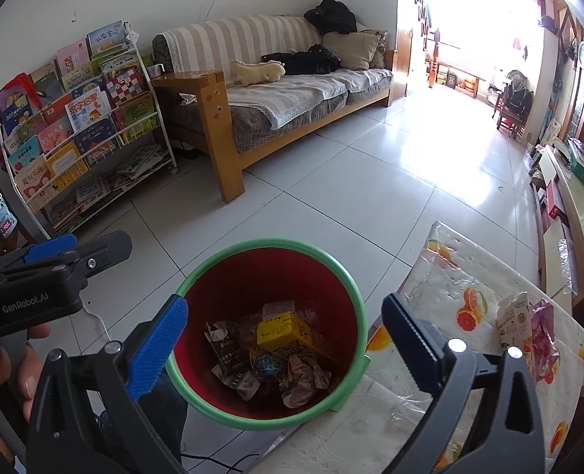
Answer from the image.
measured depth of the fruit-print cloth seen at (443,280): 0.308 m
the wooden sofa seen at (287,97) distance from viewpoint: 0.986 m
which farther the spot at (256,346) vs the spot at (396,235): the spot at (396,235)
camera range to the spot at (387,418): 0.197 m
the spot at (156,140) z-depth: 1.290 m
depth at the spot at (126,155): 1.208 m
the spot at (287,281) camera depth: 0.357 m
the spot at (305,111) range from camera: 1.073 m
